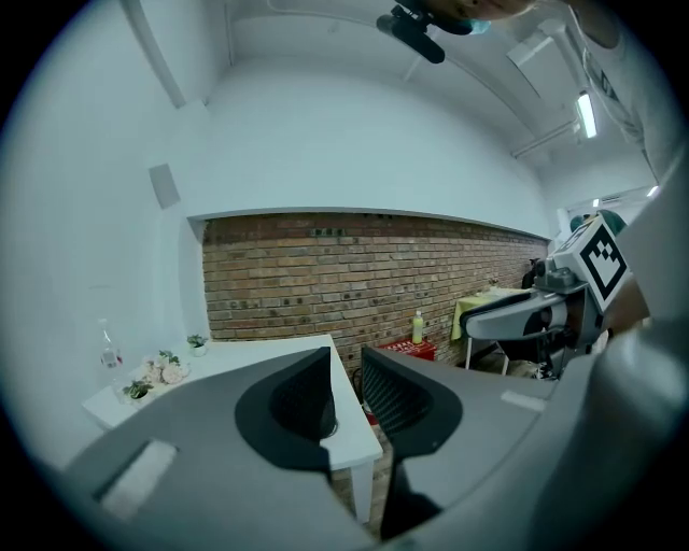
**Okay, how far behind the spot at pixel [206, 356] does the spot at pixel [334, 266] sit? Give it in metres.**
The camera's distance to the spot at pixel [334, 266] is greater than its distance to the spot at pixel [206, 356] by 0.513m.

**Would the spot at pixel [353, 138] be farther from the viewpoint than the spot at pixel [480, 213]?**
no

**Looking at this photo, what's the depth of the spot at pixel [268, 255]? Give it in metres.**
The photo places the spot at pixel [268, 255] at a depth of 0.892m.

